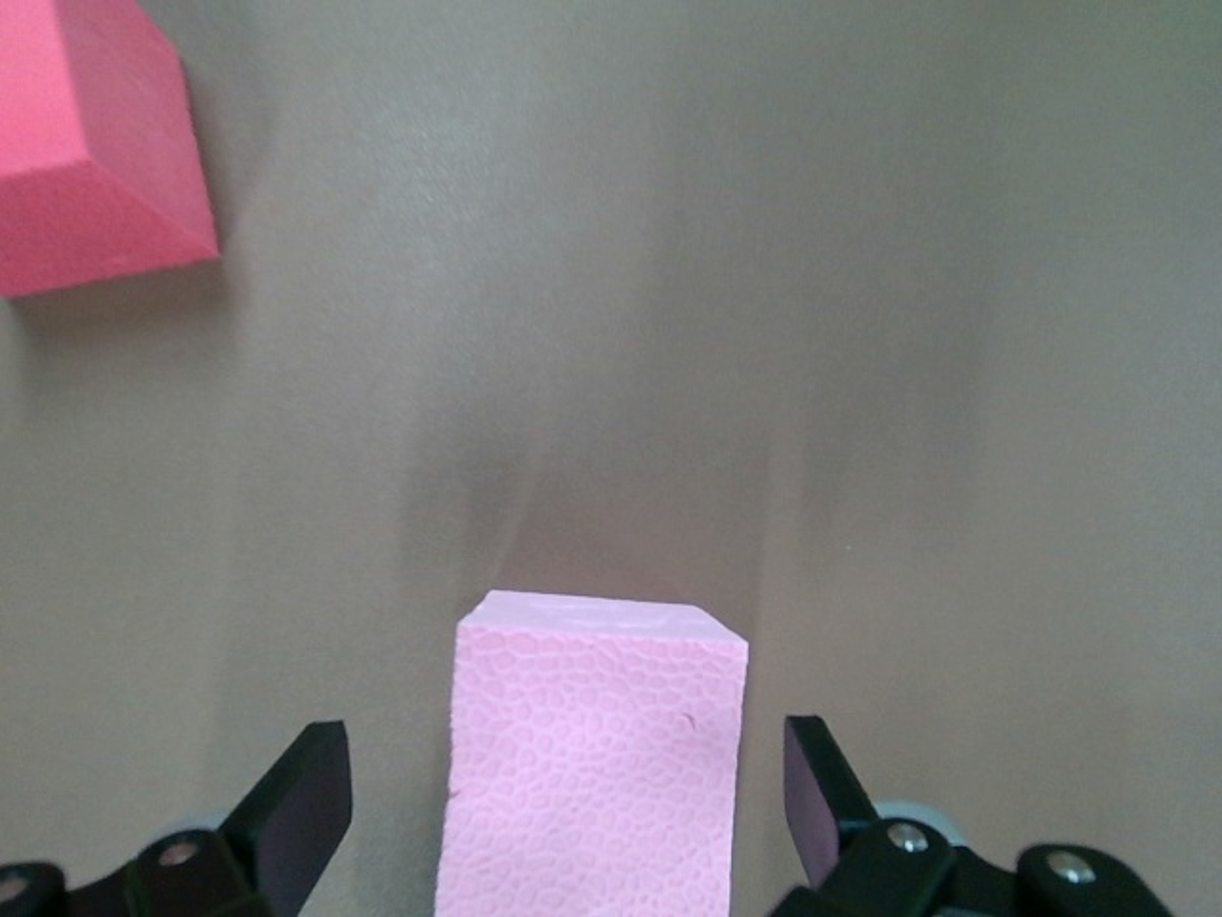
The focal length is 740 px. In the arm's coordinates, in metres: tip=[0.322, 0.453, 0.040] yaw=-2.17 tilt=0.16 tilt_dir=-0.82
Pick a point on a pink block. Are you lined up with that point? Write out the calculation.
Pink block: at (596, 725)
Spot straight below the gripper: (566, 730)
Error right in the picture ~ 0.005 m
Error up in the picture ~ 0.006 m
Picture right, in the arm's axes = (cos(yaw), sin(yaw)) = (cos(-2.17), sin(-2.17)) = (-0.564, -0.826)
Picture up, in the arm's axes = (-sin(yaw), cos(yaw)) = (0.826, -0.564)
Move = error right * picture right + error up * picture up = 0.005 * (-0.564, -0.826) + 0.006 * (0.826, -0.564) = (0.002, -0.008) m
New position = tip + move = (0.322, 0.453) + (0.002, -0.008) = (0.324, 0.445) m
Length of the move = sqrt(0.002**2 + (-0.008)**2) = 0.008 m
Lined up (within 0.02 m)? 0.008 < 0.02, so yes
